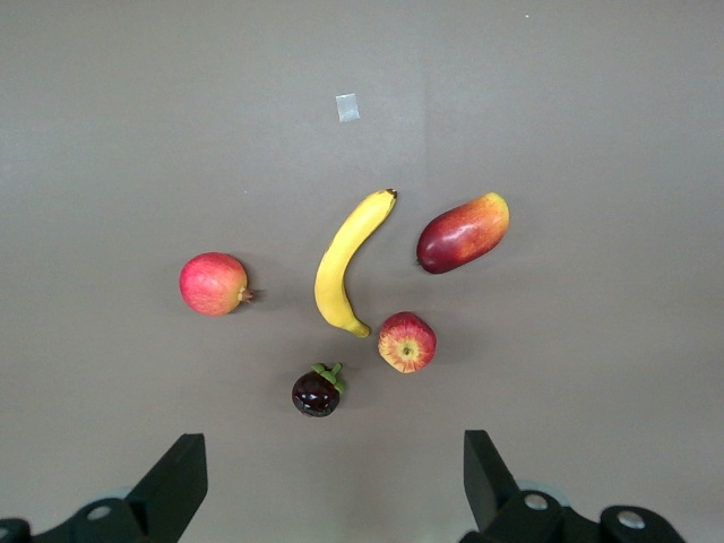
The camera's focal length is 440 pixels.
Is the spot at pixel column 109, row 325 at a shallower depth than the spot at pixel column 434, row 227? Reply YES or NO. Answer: NO.
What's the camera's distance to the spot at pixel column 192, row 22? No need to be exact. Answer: 512 millimetres.
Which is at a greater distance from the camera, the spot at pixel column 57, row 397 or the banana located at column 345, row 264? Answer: The spot at pixel column 57, row 397.
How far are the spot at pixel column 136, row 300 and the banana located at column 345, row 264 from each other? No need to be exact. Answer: 292 millimetres.
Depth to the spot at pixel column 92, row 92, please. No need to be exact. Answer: 533 millimetres.
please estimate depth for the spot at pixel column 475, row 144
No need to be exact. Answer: 527 millimetres.
